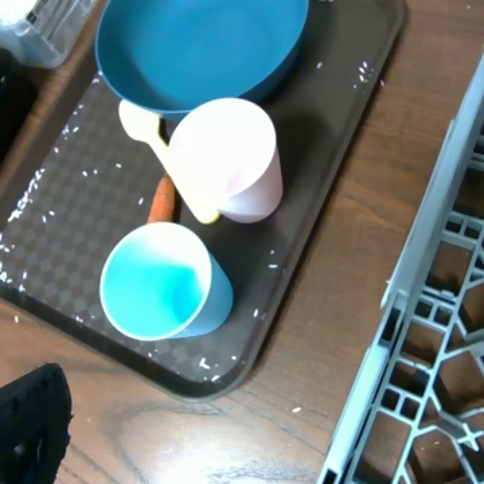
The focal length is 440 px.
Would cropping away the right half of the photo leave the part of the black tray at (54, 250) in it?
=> yes
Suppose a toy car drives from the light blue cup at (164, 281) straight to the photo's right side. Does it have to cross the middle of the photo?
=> yes
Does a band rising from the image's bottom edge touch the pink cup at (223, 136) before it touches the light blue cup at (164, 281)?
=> no
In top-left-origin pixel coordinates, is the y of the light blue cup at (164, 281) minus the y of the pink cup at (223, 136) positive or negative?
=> positive
